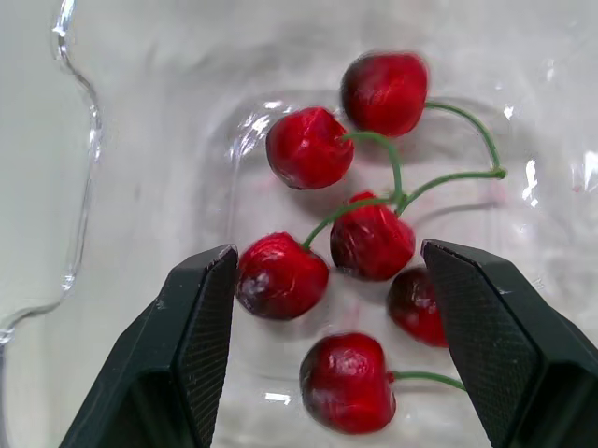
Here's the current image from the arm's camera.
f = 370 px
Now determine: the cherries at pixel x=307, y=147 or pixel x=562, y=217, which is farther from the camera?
Pixel x=562, y=217.
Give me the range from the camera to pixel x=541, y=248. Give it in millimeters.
About 142mm.
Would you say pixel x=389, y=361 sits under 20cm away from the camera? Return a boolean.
True
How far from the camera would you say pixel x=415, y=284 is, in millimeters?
About 122mm.
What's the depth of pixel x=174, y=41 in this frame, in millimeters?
About 164mm.
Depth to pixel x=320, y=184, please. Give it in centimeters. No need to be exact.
About 13cm.
